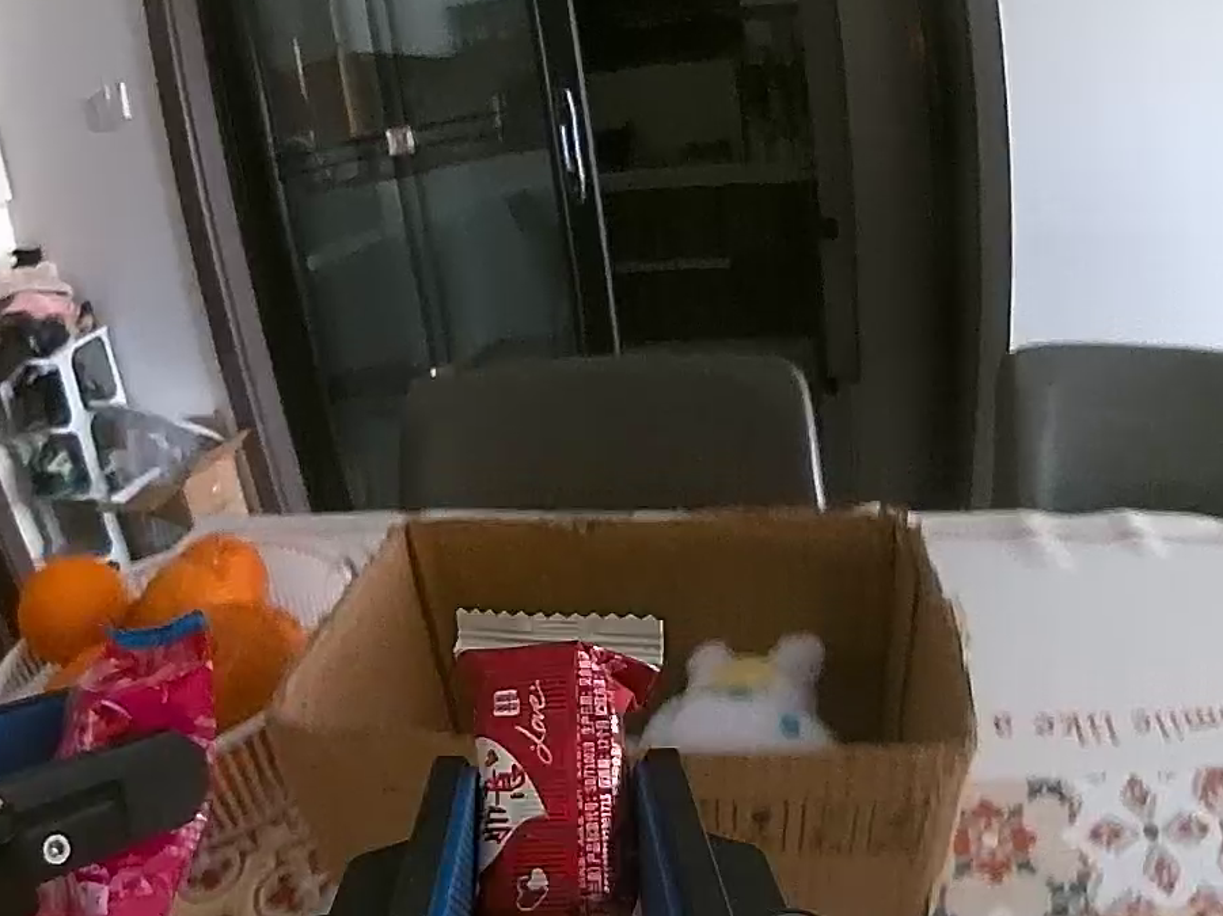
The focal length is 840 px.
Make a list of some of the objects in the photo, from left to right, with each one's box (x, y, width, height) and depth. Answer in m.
- orange fruit: [16, 555, 110, 109], 0.478 m
- orange fruit: [125, 533, 144, 95], 0.464 m
- brown cardboard box: [182, 432, 72, 90], 1.719 m
- orange fruit: [205, 601, 102, 132], 0.400 m
- dark gray chair: [400, 350, 424, 162], 0.684 m
- white plush toy: [643, 634, 189, 118], 0.332 m

